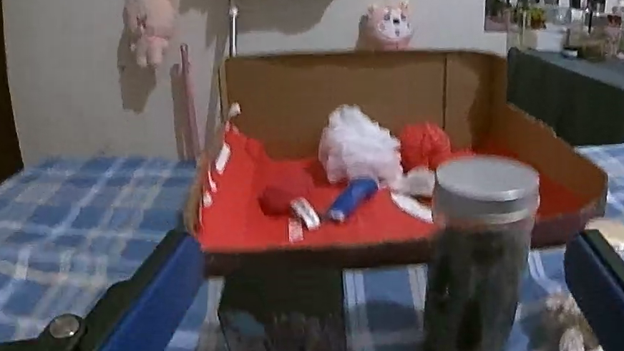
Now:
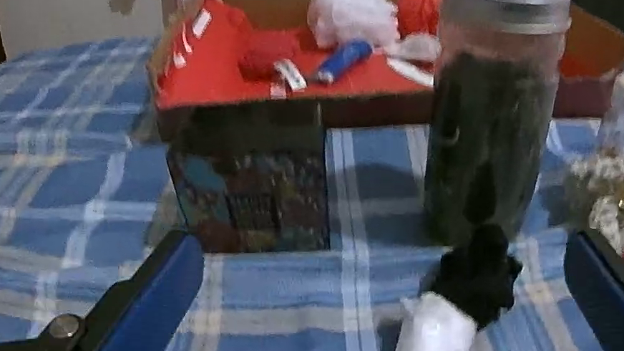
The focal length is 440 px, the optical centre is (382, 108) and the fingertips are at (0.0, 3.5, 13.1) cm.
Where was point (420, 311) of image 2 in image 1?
out of view
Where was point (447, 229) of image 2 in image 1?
out of view
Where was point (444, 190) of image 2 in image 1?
[438, 330]
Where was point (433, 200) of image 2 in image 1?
[430, 335]
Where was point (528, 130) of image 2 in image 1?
[504, 287]
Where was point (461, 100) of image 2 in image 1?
[450, 267]
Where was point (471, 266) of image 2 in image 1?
out of view
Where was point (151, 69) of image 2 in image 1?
[185, 213]
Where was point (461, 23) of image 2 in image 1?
[449, 214]
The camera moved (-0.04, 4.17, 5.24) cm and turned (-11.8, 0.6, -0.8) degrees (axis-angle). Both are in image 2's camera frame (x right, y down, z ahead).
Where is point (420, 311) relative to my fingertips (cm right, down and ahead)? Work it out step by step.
Match in image 1: out of view, so can't triangulate
Depth ≈ 15.3 cm
Right of the camera ≈ 1.4 cm
Down from the camera ≈ 7.7 cm
From the fingertips = (right, down, depth) - fingertips = (1.4, 7.7, 15.3) - (0.0, 3.5, 13.1) = (1.4, 4.2, 2.2) cm
Is that point where the fingertips would close? no
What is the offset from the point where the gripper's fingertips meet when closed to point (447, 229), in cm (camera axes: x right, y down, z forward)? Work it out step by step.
Match in image 1: out of view, so can't triangulate
Depth ≈ 21.2 cm
Right of the camera ≈ 3.3 cm
Down from the camera ≈ 6.1 cm
From the fingertips = (right, down, depth) - fingertips = (3.3, 6.1, 21.2) - (0.0, 3.5, 13.1) = (3.3, 2.6, 8.1) cm
Is that point where the fingertips would close? no
